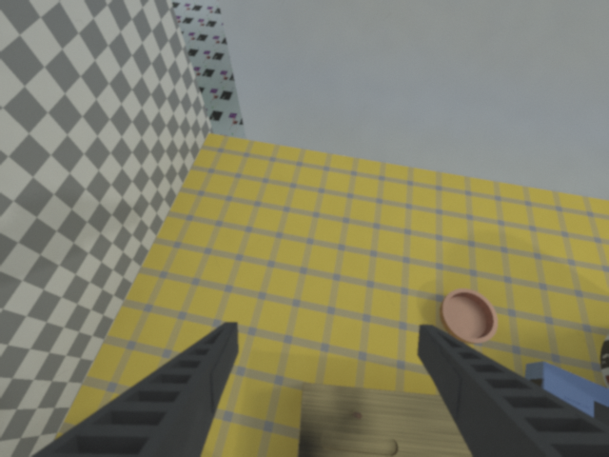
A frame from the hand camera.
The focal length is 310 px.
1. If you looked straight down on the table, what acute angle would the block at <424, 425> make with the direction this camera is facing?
87 deg
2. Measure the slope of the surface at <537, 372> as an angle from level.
90 deg
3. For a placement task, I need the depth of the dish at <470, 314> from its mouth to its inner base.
1 centimeter
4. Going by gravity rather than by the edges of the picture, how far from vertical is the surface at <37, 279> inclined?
0 deg
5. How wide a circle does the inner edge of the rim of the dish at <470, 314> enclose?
4 centimeters
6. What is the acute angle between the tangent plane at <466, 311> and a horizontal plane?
0 deg
